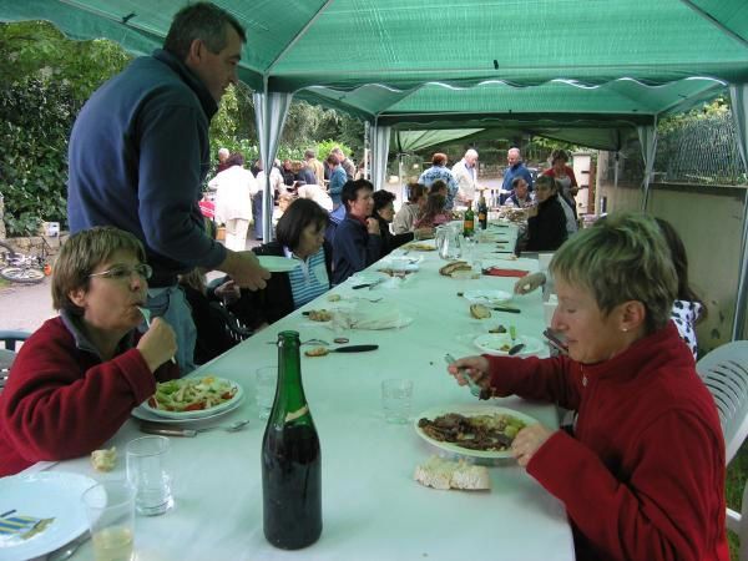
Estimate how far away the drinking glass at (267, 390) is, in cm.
151.5
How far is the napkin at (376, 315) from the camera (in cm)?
236.5
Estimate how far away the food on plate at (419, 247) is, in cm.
492.2
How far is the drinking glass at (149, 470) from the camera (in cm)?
105.5
